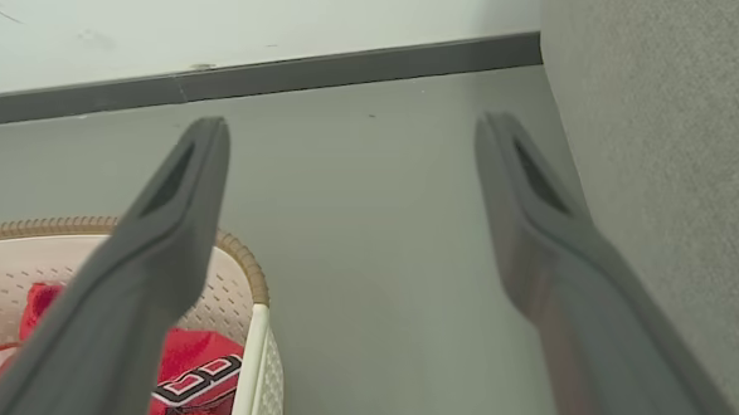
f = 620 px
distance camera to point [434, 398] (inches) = 19.5
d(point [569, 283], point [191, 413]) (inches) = 15.1
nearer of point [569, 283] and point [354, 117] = point [569, 283]
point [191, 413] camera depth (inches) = 16.4
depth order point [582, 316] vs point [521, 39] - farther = point [521, 39]
